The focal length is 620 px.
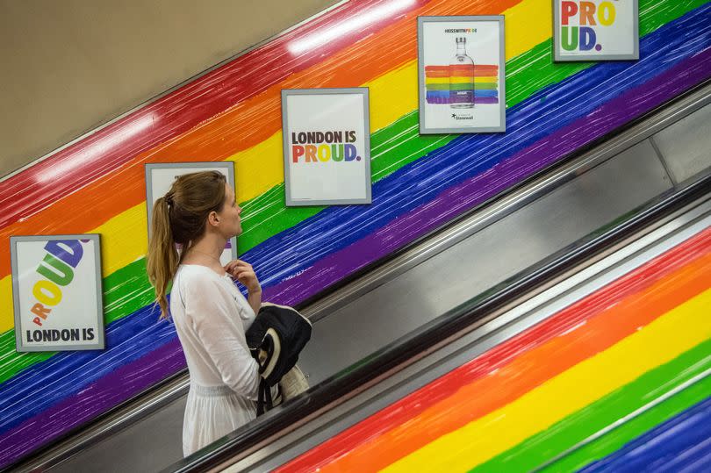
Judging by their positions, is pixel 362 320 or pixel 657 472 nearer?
pixel 657 472

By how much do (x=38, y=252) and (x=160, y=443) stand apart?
1.35m

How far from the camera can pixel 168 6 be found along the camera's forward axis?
12.2 ft

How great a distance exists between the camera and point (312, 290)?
3.80 metres

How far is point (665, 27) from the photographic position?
3.90 meters

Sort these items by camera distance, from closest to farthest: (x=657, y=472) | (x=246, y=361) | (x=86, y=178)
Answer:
(x=657, y=472) < (x=246, y=361) < (x=86, y=178)

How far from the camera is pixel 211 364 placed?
192cm

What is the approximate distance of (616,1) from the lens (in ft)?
12.7

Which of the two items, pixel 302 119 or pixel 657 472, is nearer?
pixel 657 472

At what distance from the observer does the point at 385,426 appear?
153 centimetres

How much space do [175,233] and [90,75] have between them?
7.16ft

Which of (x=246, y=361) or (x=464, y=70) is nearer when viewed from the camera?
(x=246, y=361)

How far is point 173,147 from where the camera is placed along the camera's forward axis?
3711 mm

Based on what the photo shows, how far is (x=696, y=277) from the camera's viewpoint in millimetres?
1489

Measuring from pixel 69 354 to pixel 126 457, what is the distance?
71cm

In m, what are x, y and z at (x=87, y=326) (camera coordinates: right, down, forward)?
(-1.61, 0.54, 3.74)

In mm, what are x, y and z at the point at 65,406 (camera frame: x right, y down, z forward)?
(-1747, 1025, 3748)

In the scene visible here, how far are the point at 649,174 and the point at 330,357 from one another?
2.22m

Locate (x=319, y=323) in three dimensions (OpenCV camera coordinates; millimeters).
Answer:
(-218, 521, 3732)

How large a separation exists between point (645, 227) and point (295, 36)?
2680 millimetres

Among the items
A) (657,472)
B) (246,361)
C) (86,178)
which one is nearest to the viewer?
(657,472)

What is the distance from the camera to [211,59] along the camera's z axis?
372 cm

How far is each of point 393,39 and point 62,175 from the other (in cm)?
214
